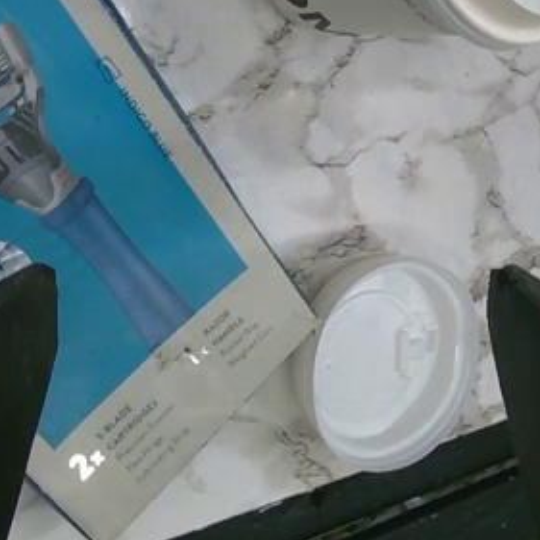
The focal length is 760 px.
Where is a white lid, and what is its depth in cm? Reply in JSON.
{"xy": [387, 368], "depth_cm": 33.4}
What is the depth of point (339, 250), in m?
0.341
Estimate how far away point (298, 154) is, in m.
0.325
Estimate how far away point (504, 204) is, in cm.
40.0
